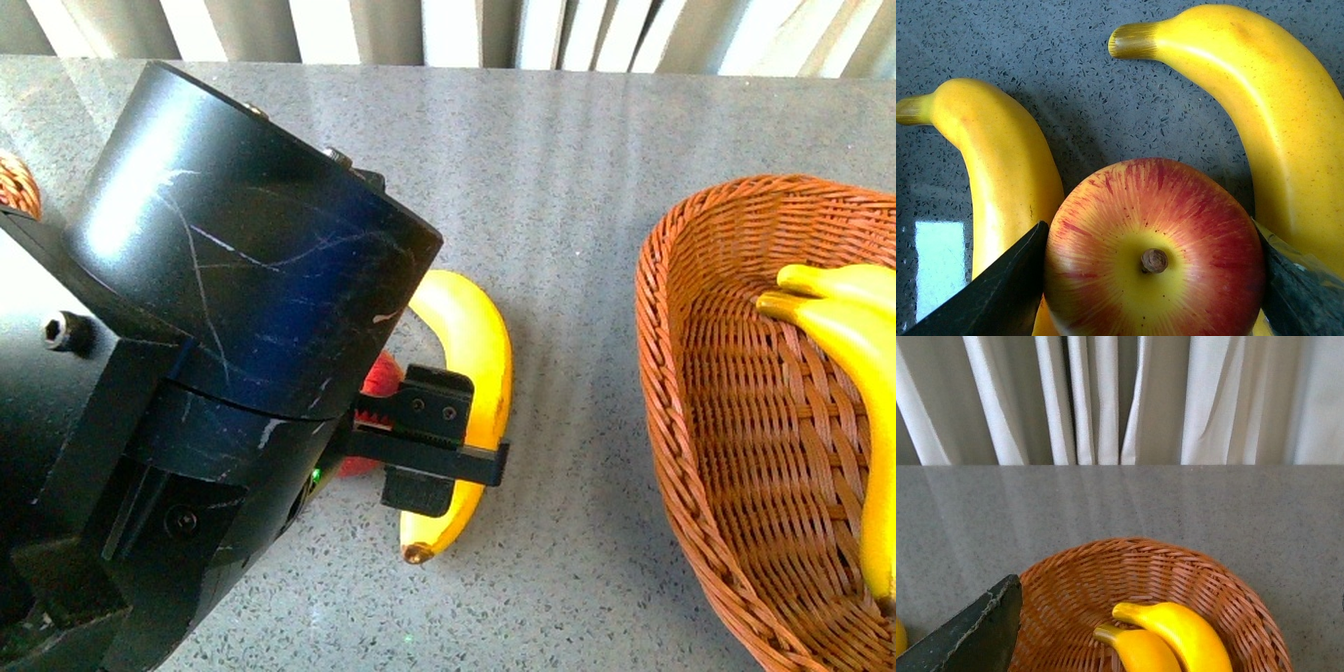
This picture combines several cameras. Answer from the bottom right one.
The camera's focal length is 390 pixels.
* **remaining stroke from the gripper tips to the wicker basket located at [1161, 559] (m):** 0.22
